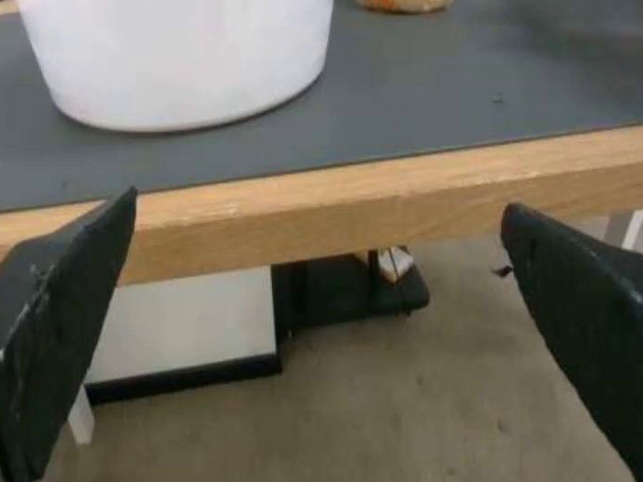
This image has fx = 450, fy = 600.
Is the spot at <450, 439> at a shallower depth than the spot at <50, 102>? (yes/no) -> No
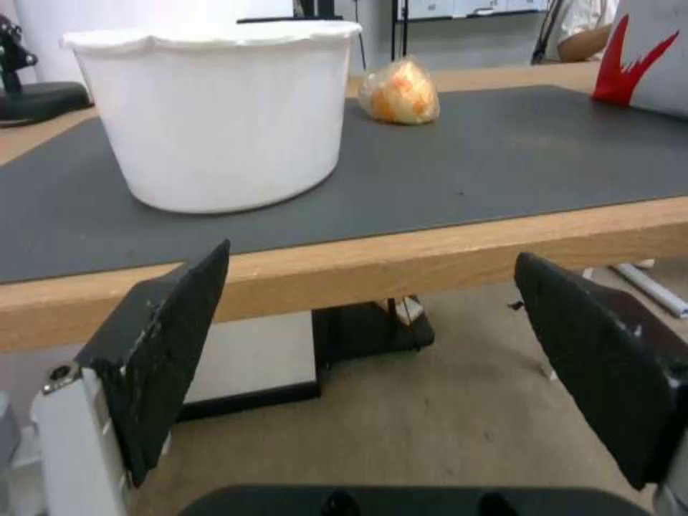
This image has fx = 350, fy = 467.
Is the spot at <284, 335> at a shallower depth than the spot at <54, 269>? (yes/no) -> No
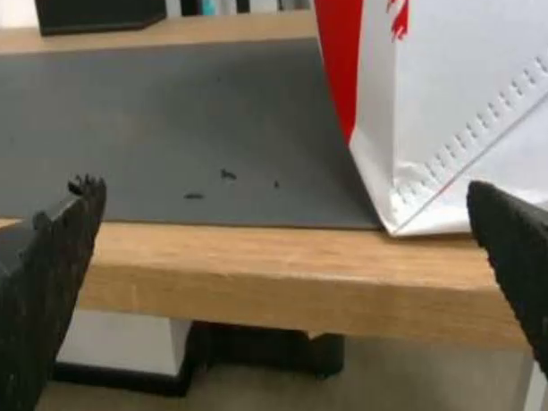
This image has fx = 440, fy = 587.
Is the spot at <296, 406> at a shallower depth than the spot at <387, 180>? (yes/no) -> No
